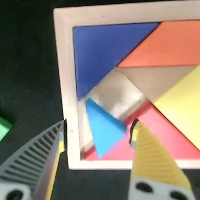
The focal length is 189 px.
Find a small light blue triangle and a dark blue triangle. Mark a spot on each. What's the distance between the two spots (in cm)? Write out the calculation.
Small light blue triangle: pixel (103, 127), depth ~ 13.3 cm
Dark blue triangle: pixel (99, 50), depth ~ 12.0 cm
Offset in the image plane ~ 5.1 cm
Depth offset = 13.3 - 12.0 = 1.3 cm
Total distance = sqrt(offset in the image plane**2 + depth offset**2) = sqrt(5.1**2 + 1.3**2) = 5.3 cm
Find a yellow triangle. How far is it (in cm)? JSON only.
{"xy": [193, 109], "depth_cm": 13.4}
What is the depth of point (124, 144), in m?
0.149
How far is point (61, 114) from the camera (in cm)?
14.7
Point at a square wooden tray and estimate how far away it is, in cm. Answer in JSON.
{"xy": [63, 62], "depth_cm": 12.5}
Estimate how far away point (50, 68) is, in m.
0.132
